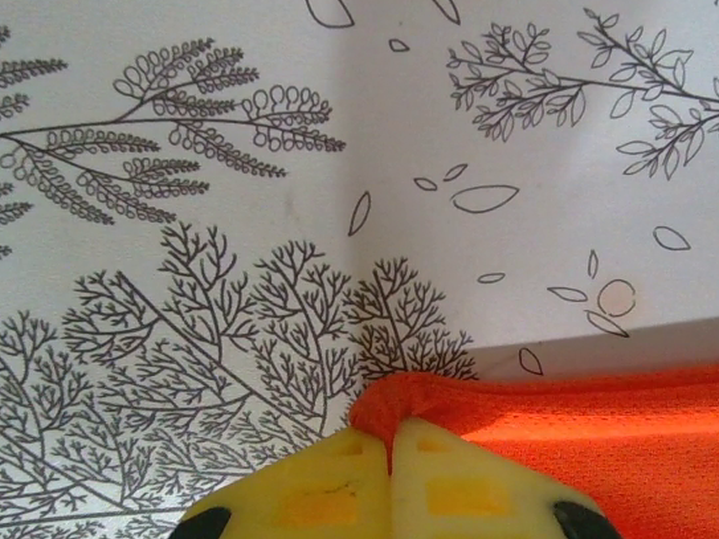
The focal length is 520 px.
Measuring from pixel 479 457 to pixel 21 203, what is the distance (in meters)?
0.08

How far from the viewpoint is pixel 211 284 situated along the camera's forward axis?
85 mm

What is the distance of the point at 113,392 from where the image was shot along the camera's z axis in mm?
89

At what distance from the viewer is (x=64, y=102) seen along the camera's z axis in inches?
3.01

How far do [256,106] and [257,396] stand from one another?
4.9 cm

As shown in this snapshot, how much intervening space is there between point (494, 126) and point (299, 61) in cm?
3.2

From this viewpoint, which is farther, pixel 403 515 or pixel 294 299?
pixel 294 299

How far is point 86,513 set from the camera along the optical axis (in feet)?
0.31

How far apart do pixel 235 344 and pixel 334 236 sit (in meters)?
0.03

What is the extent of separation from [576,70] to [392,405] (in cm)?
6.4

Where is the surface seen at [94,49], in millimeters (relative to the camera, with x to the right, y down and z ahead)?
(-38, -32, 75)

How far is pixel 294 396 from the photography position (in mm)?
91

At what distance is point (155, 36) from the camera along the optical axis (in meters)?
0.07

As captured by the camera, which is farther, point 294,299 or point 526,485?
point 294,299

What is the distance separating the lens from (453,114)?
8.1cm

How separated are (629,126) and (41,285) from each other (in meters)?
0.10

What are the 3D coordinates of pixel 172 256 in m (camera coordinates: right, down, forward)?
(-0.030, -0.002, 0.084)

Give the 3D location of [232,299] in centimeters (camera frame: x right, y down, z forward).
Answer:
(-2.1, 0.5, 8.6)

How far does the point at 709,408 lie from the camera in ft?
0.31

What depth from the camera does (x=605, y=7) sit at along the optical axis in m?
0.08

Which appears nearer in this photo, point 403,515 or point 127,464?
point 403,515
